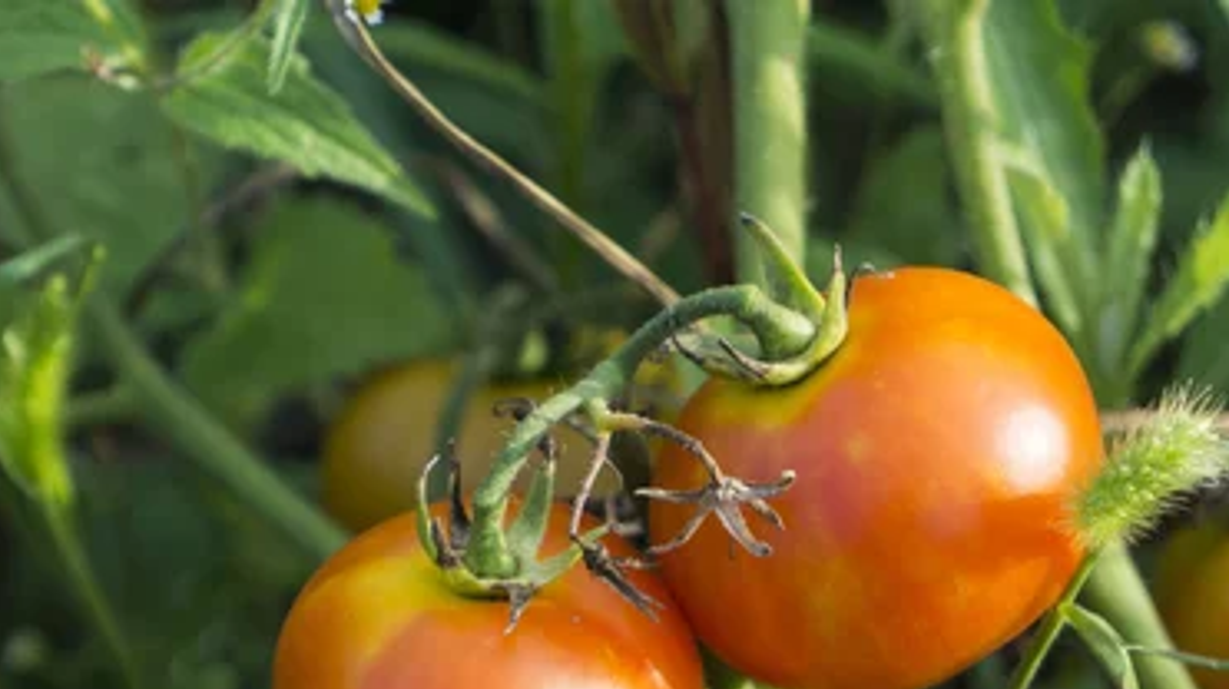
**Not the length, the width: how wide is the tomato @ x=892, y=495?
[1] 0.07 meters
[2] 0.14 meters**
1

